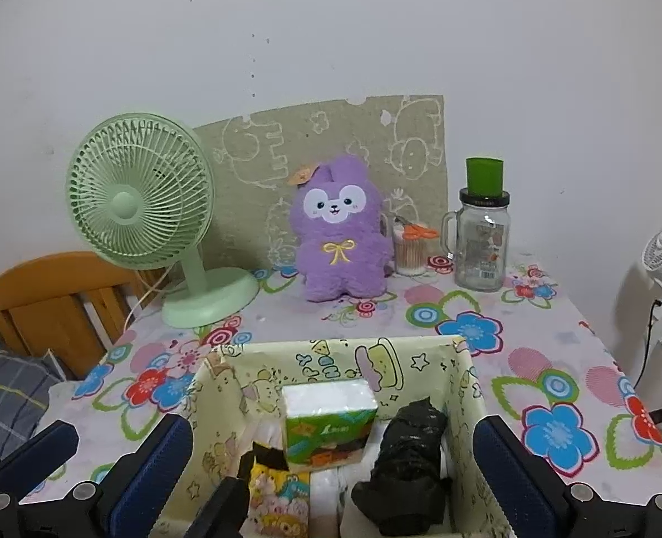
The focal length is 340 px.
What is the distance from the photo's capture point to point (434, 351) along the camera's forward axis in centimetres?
23.3

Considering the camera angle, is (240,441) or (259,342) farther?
(259,342)

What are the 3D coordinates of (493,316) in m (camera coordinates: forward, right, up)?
(0.408, 0.211, -0.056)

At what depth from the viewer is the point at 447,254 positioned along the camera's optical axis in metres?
0.57

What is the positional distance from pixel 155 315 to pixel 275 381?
0.38 metres

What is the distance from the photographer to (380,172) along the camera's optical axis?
21.87 inches

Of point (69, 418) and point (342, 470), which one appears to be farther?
point (69, 418)

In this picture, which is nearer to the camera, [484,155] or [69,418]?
[69,418]

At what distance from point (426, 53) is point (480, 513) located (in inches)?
22.99

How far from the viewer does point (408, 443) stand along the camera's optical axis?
0.20 metres

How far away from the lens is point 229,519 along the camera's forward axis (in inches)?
3.09

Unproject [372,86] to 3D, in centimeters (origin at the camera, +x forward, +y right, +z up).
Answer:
(49.6, 6.5, 29.7)

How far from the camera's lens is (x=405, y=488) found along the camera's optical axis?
157 millimetres

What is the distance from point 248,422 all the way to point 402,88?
20.28 inches

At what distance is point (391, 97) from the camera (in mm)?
500

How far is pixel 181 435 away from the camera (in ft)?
0.31

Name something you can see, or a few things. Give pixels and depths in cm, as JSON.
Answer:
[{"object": "tissue pack", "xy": [329, 430], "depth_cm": 17.8}]

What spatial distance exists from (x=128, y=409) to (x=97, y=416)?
4.8 centimetres
